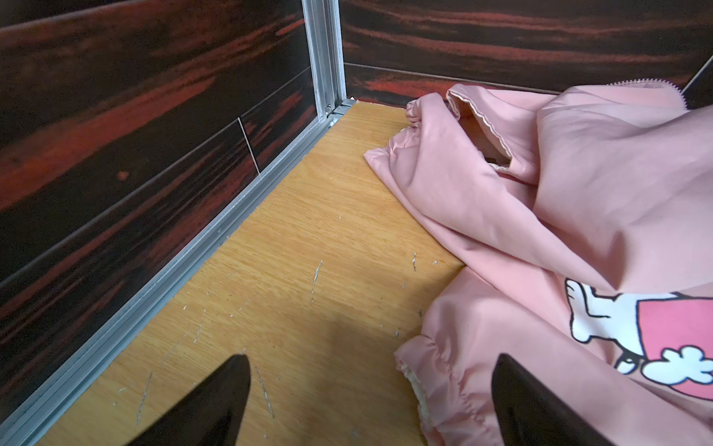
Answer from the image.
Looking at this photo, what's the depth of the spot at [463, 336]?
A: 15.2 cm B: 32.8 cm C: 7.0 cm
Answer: A: 15.2 cm
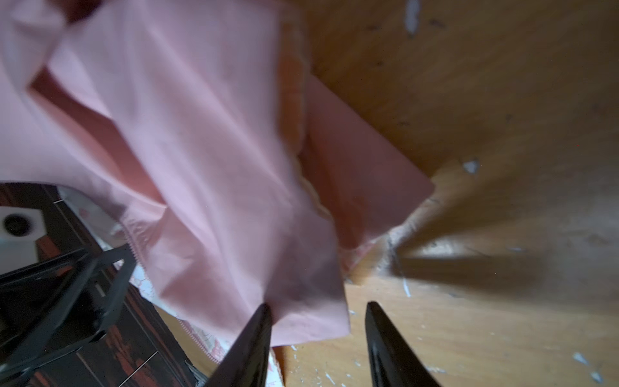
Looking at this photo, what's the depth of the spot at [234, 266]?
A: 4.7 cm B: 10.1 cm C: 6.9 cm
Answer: B: 10.1 cm
